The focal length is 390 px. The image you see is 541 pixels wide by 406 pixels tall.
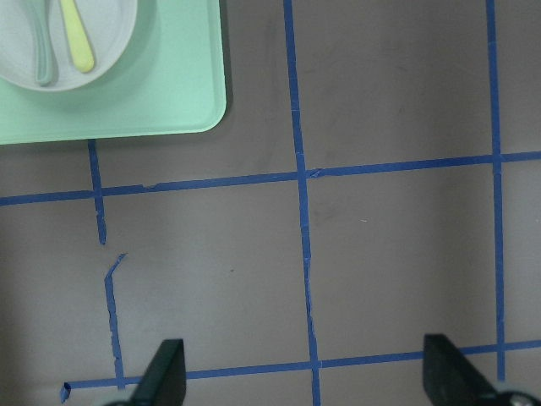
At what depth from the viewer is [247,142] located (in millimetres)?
459

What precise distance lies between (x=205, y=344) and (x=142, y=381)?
15.44 inches

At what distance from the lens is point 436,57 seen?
451mm

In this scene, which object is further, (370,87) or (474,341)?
(474,341)

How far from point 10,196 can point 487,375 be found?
24.70 inches

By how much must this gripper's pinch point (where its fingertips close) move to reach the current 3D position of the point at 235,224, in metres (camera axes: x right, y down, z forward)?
(-0.055, -0.034, 0.309)

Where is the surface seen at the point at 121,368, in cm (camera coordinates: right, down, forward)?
(-18.7, 20.5, 48.8)

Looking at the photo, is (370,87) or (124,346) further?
(124,346)

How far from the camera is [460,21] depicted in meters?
0.447

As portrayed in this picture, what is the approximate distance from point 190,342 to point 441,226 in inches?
13.32

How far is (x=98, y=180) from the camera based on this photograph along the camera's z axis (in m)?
0.461

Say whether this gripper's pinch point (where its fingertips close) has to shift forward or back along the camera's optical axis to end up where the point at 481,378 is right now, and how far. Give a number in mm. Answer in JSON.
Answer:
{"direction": "back", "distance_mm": 47}

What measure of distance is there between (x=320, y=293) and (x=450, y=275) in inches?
6.36

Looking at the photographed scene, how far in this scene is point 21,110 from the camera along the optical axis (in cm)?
44.8

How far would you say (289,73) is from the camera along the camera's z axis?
0.451 meters

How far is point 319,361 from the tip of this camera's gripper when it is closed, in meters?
0.362

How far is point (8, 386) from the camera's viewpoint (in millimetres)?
489

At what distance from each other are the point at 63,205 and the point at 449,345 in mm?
453

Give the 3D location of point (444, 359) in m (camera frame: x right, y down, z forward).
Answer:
(0.056, 0.050, 0.128)

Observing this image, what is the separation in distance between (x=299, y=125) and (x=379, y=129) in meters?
0.094

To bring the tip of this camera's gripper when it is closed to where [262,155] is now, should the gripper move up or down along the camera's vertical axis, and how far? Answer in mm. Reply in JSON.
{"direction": "up", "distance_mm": 115}

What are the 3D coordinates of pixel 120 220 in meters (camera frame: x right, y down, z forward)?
(-0.180, 0.019, 0.467)

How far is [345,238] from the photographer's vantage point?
0.474 m

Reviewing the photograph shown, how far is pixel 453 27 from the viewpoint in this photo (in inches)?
17.62

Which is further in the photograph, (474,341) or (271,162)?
(474,341)
